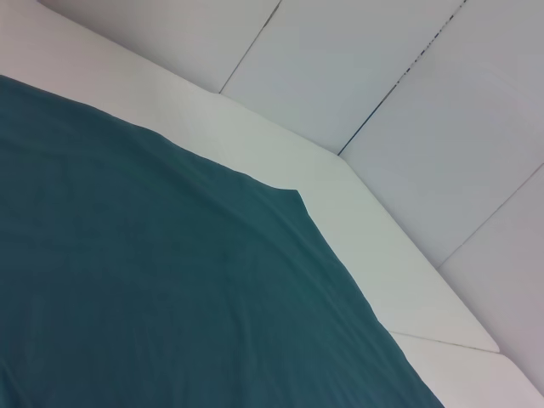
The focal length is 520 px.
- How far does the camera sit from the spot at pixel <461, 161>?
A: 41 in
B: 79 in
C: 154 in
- A: 41 in
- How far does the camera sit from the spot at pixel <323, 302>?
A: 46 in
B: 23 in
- B: 23 in
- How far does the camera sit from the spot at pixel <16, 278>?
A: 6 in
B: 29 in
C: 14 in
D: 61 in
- C: 14 in
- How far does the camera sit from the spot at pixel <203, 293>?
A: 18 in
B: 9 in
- A: 18 in
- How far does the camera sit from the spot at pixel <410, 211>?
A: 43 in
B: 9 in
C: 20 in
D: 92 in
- A: 43 in
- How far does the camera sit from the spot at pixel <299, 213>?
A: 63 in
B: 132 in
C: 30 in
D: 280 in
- C: 30 in
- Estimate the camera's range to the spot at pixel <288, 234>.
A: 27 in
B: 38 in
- A: 27 in
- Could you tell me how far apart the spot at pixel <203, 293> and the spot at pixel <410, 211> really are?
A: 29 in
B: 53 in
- A: 29 in
